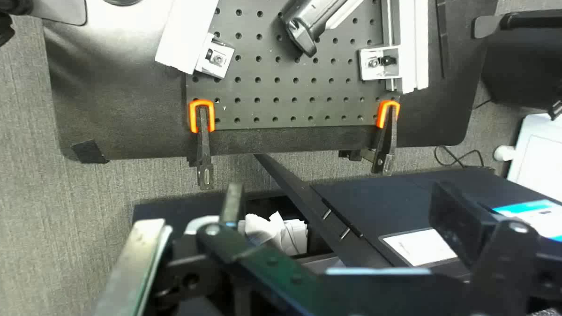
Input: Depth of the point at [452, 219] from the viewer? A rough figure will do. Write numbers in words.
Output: fourteen centimetres
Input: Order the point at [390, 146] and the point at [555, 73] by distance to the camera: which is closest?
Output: the point at [390, 146]
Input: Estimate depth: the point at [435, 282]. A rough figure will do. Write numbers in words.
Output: nine centimetres
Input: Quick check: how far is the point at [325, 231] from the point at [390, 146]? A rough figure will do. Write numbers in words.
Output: twenty-two centimetres
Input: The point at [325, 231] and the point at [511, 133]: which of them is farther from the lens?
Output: the point at [511, 133]
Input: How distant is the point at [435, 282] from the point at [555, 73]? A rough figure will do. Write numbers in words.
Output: one hundred forty-six centimetres
